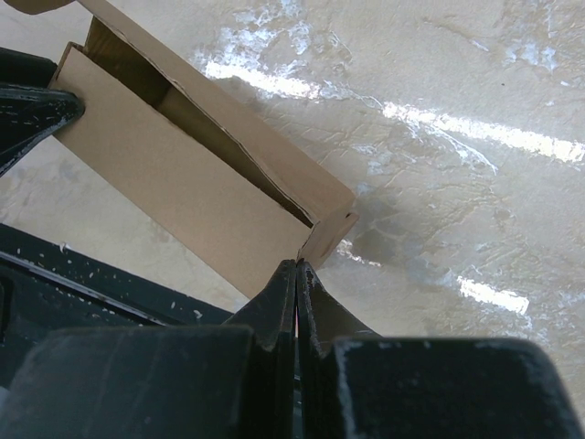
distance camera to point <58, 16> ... 11.7 inches
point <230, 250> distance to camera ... 7.1 inches
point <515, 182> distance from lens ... 8.8 inches
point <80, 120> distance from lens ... 7.8 inches
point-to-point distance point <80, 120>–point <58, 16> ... 6.9 inches
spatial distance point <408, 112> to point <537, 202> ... 3.8 inches
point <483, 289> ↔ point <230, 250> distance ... 6.6 inches
